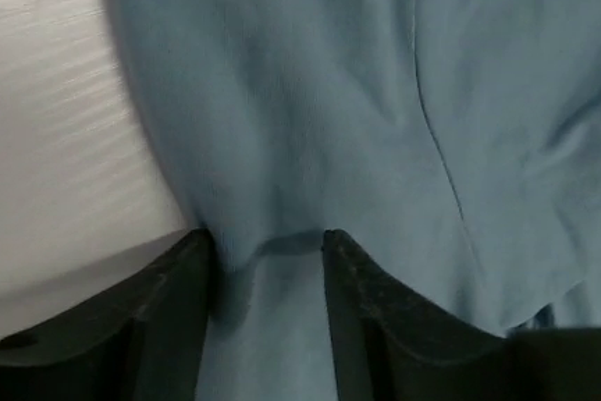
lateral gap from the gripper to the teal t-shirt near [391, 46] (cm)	3.7 to the right
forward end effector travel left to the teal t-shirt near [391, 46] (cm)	4.7
